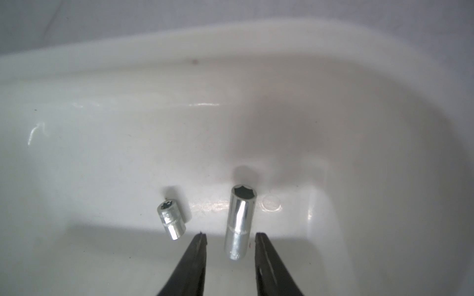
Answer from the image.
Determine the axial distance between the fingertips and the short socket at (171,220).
approximately 27 mm
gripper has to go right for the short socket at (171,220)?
no
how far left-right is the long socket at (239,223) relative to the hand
right: 4 mm
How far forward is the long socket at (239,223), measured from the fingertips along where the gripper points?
approximately 12 mm
